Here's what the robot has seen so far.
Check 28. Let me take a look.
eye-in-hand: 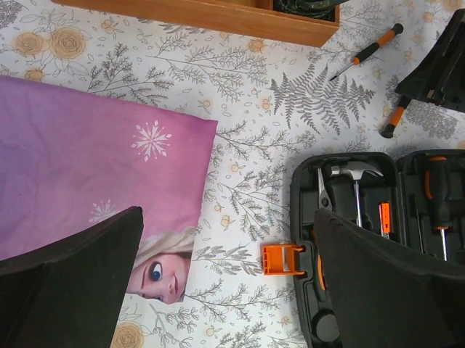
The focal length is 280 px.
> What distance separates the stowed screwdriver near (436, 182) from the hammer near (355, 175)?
4.6 inches
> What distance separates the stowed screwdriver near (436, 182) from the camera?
14.8 inches
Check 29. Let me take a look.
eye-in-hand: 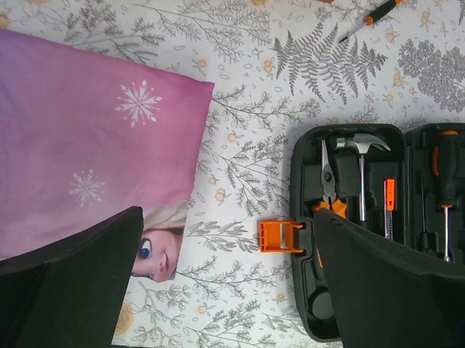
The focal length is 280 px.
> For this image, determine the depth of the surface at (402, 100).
14.8 inches
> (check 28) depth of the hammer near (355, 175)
14.3 inches
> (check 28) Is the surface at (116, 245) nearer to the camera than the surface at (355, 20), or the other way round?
the surface at (116, 245)
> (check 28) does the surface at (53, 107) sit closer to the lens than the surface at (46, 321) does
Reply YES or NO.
NO
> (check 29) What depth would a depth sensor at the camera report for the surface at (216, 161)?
12.8 inches
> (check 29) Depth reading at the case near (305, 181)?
12.5 inches
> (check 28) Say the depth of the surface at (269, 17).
13.2 inches
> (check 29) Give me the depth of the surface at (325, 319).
13.3 inches
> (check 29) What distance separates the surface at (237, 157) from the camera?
13.0 inches
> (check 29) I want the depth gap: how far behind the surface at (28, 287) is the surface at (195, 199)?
10.0 inches
